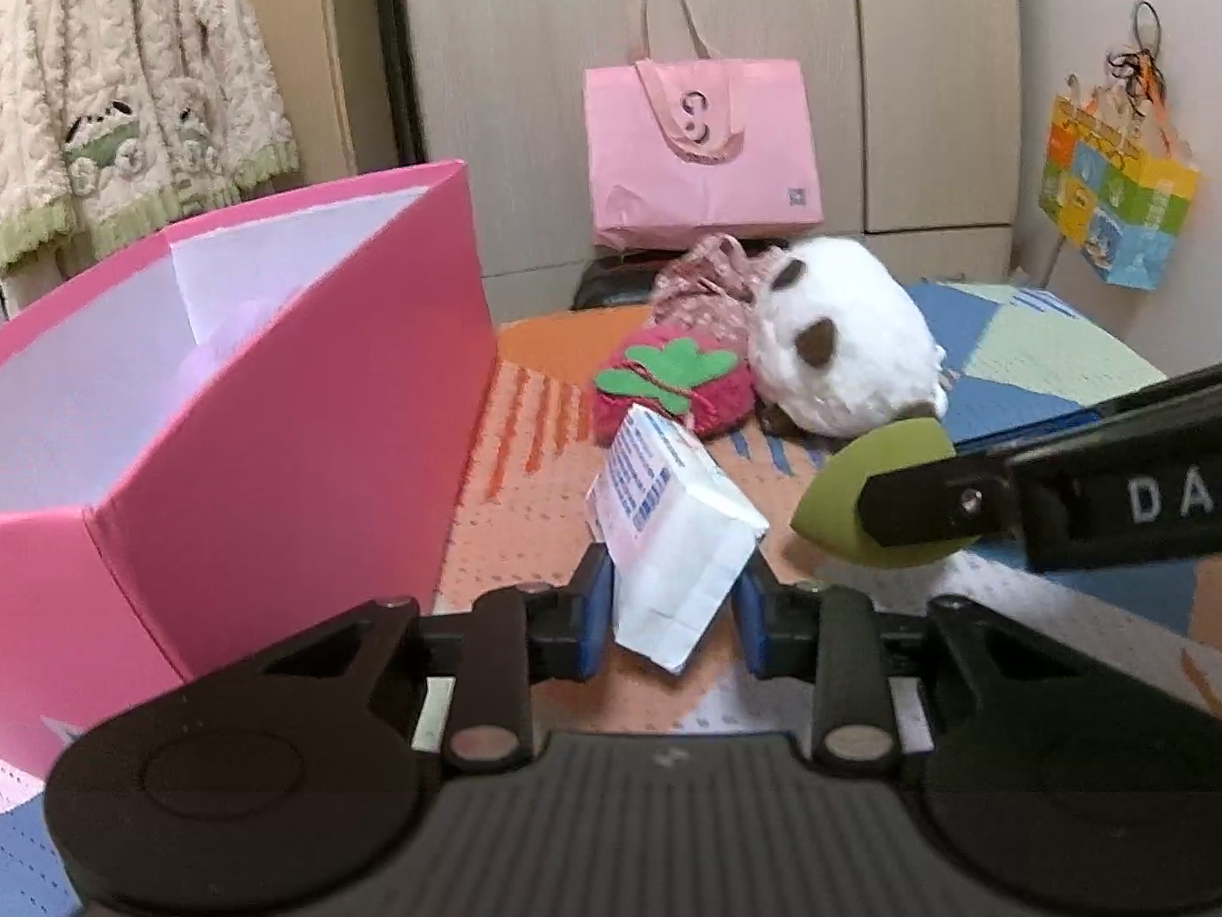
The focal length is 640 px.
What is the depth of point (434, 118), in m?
0.850
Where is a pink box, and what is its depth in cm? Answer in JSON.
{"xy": [223, 438], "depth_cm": 8.7}
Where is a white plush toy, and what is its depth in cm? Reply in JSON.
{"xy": [847, 357], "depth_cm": 22.2}
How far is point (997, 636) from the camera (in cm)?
8.2
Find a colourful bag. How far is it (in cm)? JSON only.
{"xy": [695, 147], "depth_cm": 82.7}
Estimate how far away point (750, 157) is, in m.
0.830
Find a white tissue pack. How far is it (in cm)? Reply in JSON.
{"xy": [681, 531], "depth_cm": 13.1}
